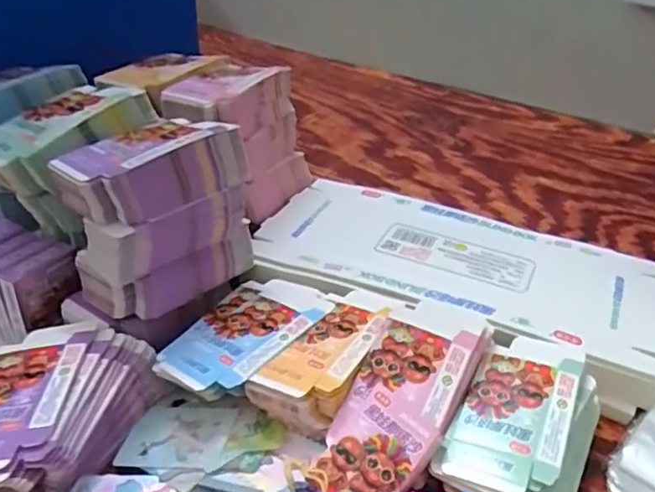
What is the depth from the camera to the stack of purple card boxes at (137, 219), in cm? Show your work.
Opposite edges: (47, 167), (248, 167)
Physical size parallel to the image plane ≈ 19.5 cm
Size in the image = 248 - 47 = 201 px
Focal length ≈ 580 px
Distance = focal length · physical size / size in the image = 580 · 19.5 / 201 = 56.3 cm
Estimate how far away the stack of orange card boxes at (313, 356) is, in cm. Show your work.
Opposite edges: (364, 291), (286, 425)
Physical size parallel to the image plane ≈ 14.4 cm
Size in the image = √((364 - 286)² + (425 - 291)²) = 155 px
Distance = focal length · physical size / size in the image = 580 · 14.4 / 155 = 53.9 cm
